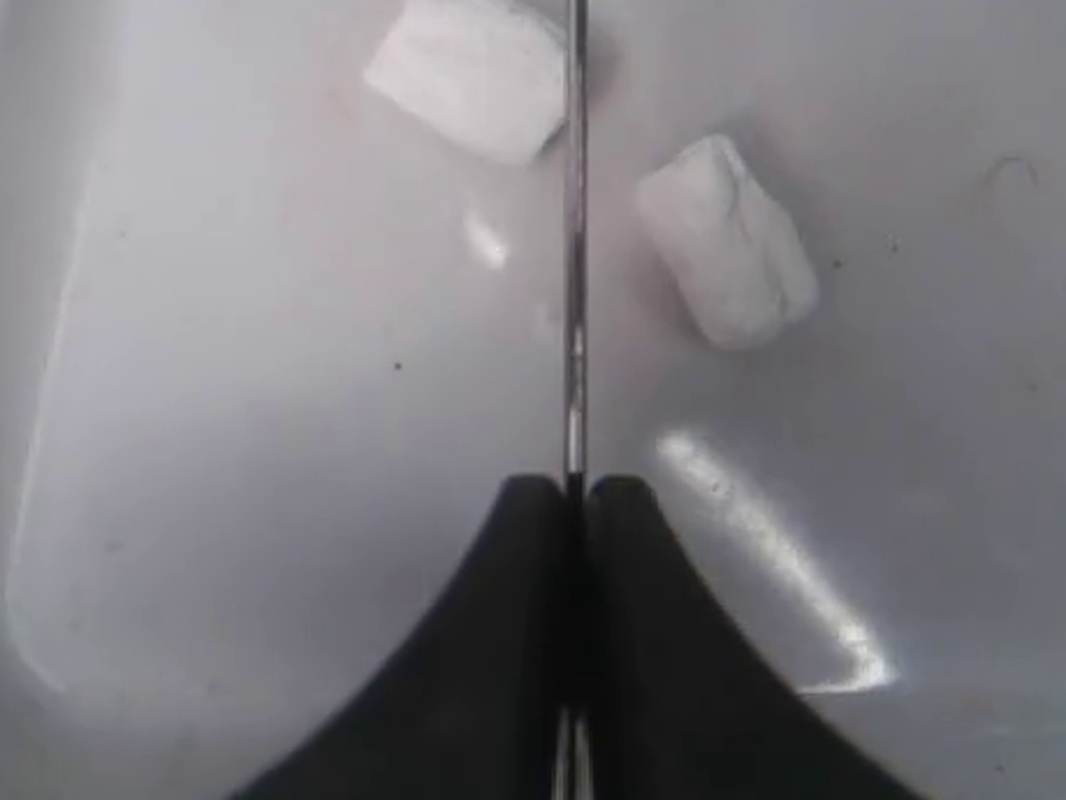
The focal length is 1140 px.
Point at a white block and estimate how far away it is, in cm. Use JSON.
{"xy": [721, 235], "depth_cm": 16.6}
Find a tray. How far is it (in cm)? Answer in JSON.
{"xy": [212, 365], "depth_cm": 14.1}
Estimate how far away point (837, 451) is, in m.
0.164
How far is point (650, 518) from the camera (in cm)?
10.5
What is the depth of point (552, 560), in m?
0.096
